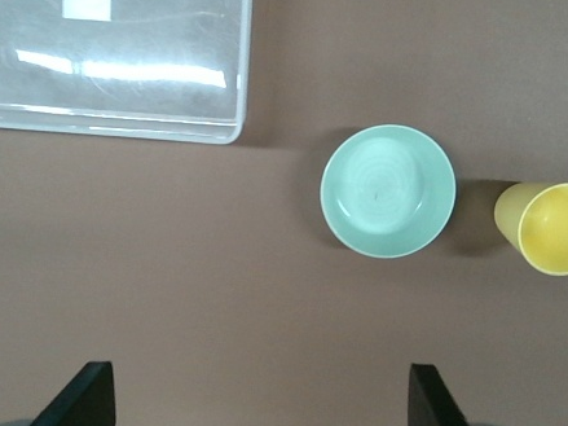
How far forward, along the gripper's axis, is the cup at (557, 223) from the tips of the jaws?
(1) 0.09 metres
(2) 0.30 metres
(3) 0.17 metres
(4) 0.54 metres
=> (2) 0.30 metres
How far forward, along the gripper's axis, is the bowl at (387, 185) from the tips of the jaws?
(1) 0.15 metres
(2) 0.22 metres
(3) 0.33 metres
=> (3) 0.33 metres
Please report the left/right offset of the bowl at (387, 185) from the gripper.
(1) left 0.10 metres
(2) right 0.10 metres
=> (2) right 0.10 metres
